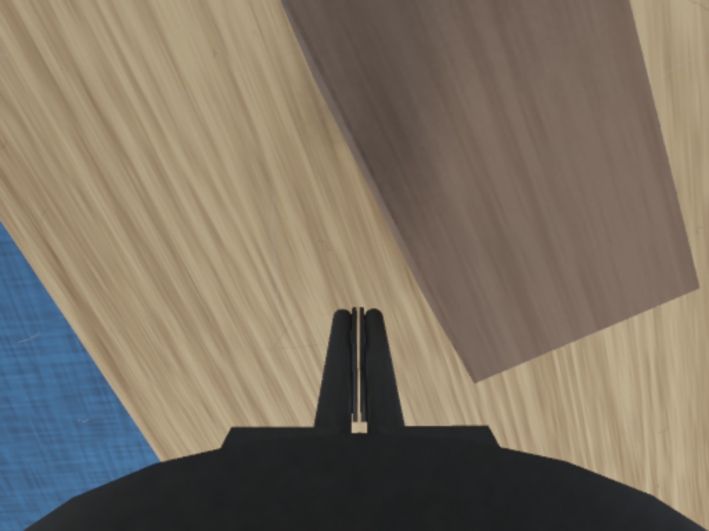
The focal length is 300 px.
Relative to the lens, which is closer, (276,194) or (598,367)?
(276,194)

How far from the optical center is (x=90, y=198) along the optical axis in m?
0.13

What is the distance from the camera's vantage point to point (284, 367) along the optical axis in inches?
5.77

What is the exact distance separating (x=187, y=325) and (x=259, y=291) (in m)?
0.04

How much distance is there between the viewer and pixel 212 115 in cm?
11.7

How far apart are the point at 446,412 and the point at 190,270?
0.460 ft

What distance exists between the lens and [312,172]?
0.12 meters

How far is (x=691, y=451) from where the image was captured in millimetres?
158

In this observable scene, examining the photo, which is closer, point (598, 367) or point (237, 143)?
point (237, 143)

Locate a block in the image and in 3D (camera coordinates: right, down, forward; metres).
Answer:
(507, 162), at (0.029, -0.020, 0.058)

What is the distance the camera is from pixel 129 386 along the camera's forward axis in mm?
150

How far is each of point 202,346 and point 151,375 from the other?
0.104 feet

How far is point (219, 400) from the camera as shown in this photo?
0.15 meters

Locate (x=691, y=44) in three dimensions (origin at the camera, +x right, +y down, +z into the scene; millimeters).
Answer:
(121, -79, 109)

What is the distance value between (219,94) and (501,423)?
19.6 centimetres

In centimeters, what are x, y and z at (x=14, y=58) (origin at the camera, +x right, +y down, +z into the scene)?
(-12.6, -7.7, 11.3)

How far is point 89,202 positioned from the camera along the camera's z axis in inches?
4.98

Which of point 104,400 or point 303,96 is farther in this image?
point 104,400
